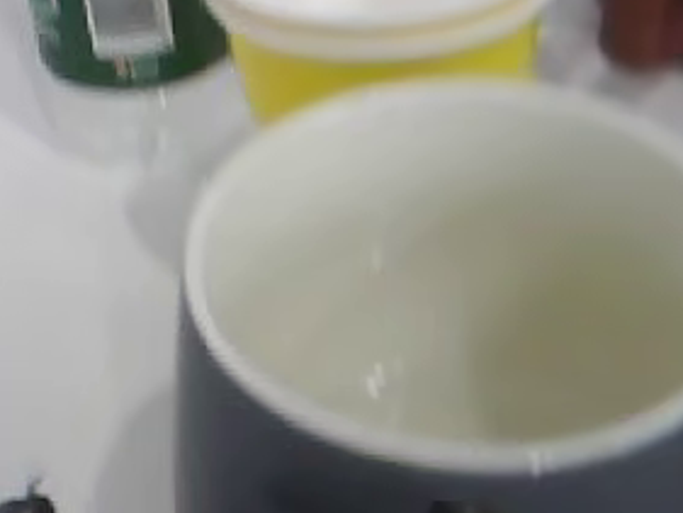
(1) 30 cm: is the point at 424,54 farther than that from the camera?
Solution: No.
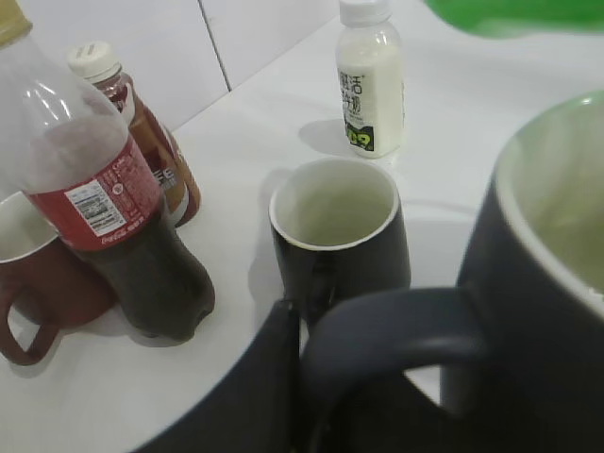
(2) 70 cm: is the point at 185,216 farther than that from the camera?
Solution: No.
